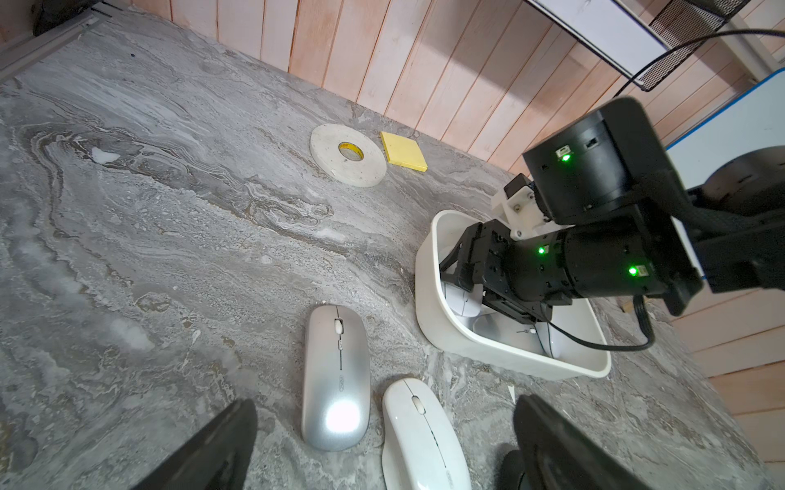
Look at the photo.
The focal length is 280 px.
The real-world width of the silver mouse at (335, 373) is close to 5.3 centimetres.
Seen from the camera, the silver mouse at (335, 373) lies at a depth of 21.8 centimetres.
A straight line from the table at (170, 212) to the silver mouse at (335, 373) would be 21.2 centimetres long.
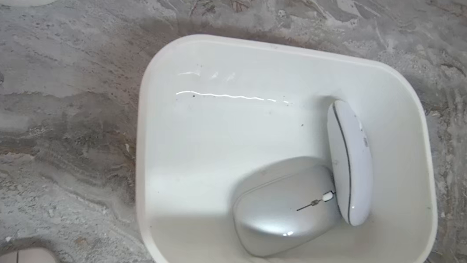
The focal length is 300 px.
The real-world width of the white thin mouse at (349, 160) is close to 3.7 centimetres.
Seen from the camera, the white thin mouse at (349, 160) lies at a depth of 27.0 centimetres.
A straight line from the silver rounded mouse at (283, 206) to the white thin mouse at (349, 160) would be 7.5 centimetres long.
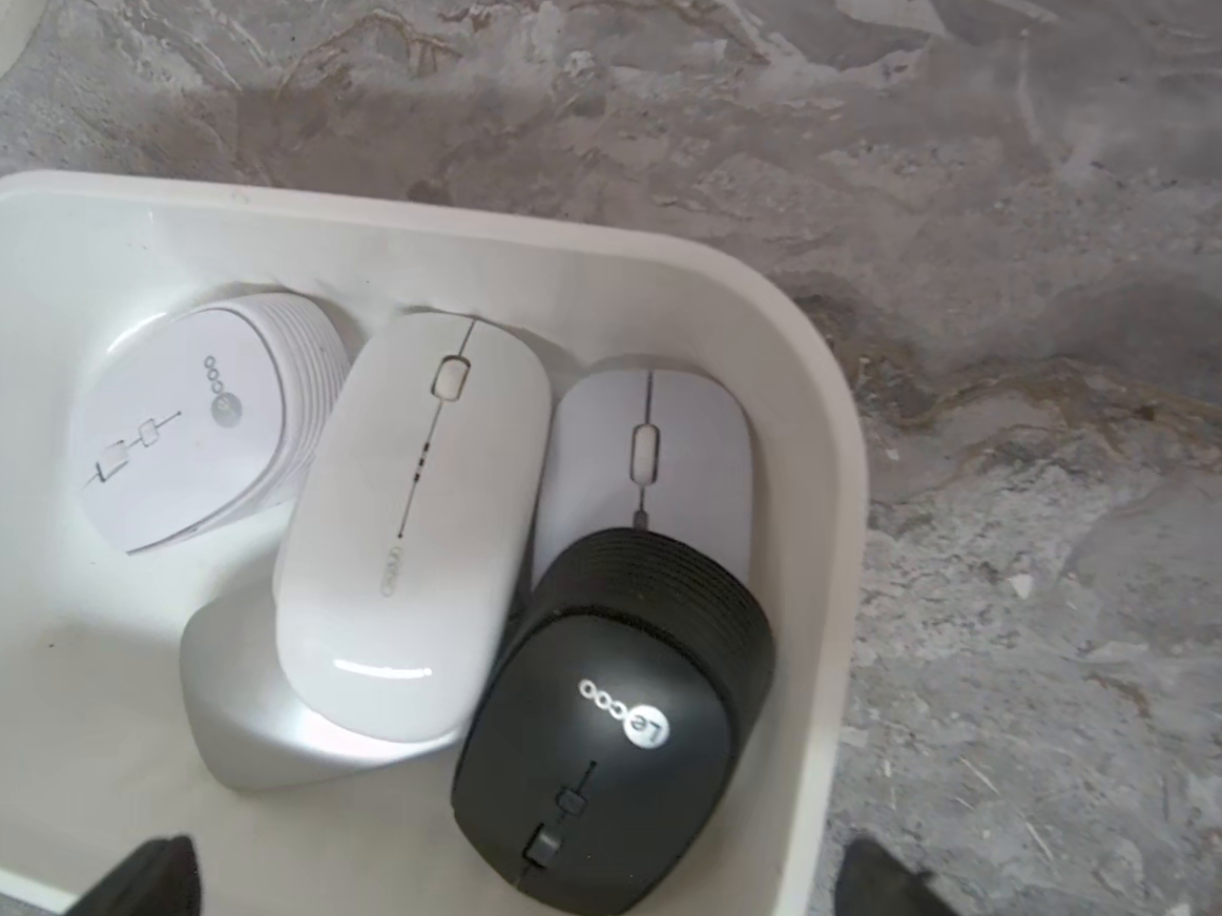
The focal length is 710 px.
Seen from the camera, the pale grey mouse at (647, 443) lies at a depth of 19.3 centimetres.
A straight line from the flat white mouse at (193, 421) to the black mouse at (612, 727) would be 14.4 centimetres long.
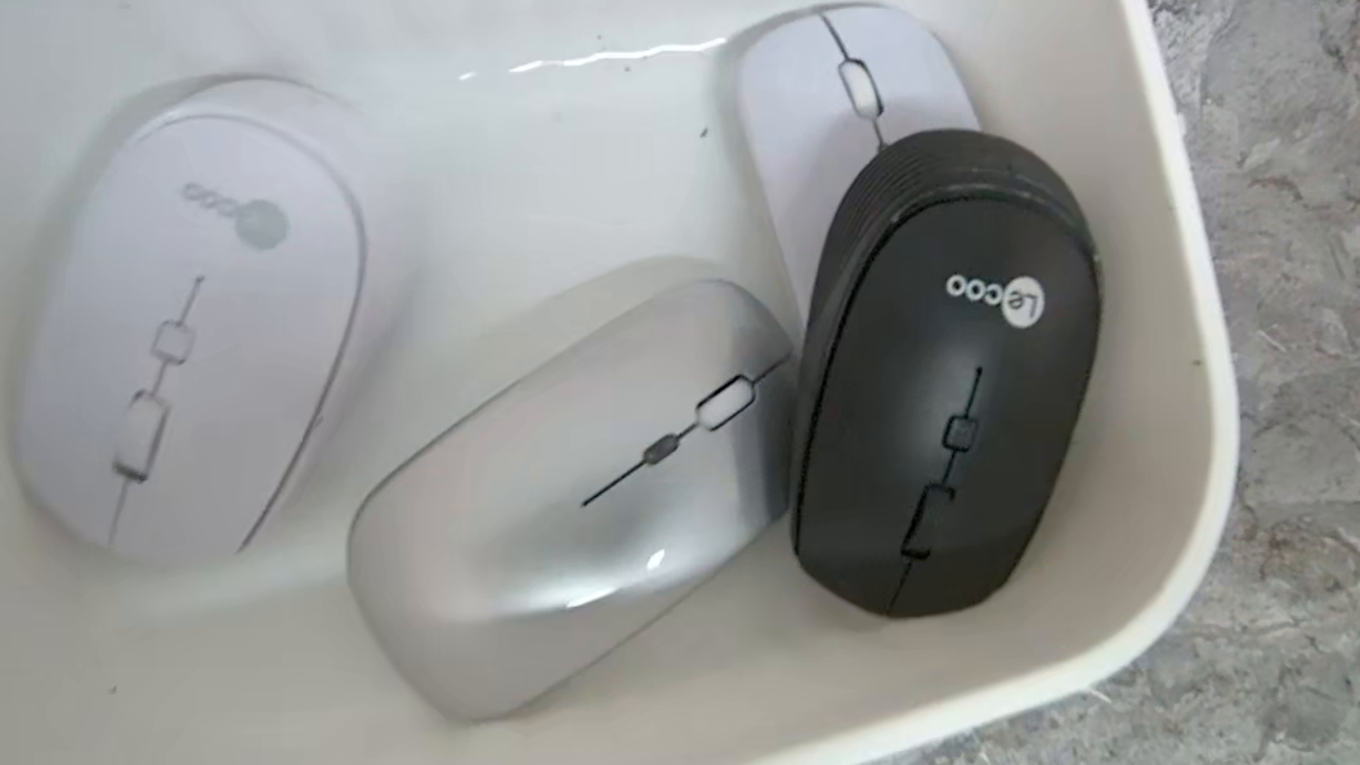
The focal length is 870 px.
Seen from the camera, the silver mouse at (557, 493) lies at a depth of 19.8 centimetres.
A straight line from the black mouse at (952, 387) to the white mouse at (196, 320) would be 14.9 centimetres long.
